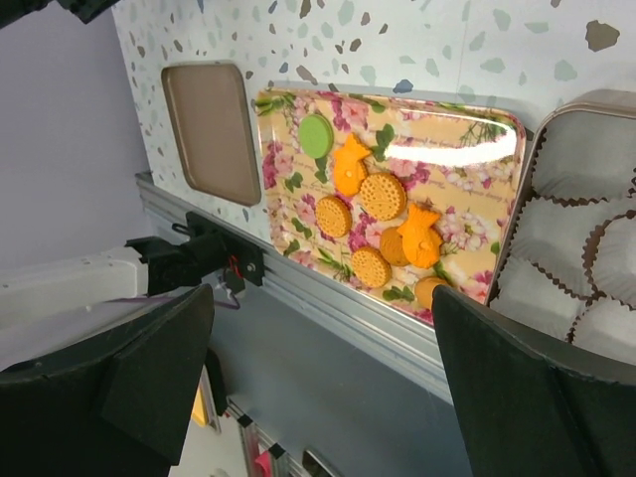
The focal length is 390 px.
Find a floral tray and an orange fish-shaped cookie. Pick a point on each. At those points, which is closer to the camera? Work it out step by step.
Floral tray: pixel (455, 154), depth ~ 32.1 cm
Orange fish-shaped cookie: pixel (422, 242), depth ~ 35.7 cm
Compare the depths: 32.1 < 35.7
Closer to the camera: floral tray
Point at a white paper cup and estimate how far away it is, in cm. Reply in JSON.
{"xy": [531, 300], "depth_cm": 31.9}
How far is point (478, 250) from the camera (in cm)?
34.1
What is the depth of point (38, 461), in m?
0.063
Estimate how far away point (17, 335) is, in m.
0.697
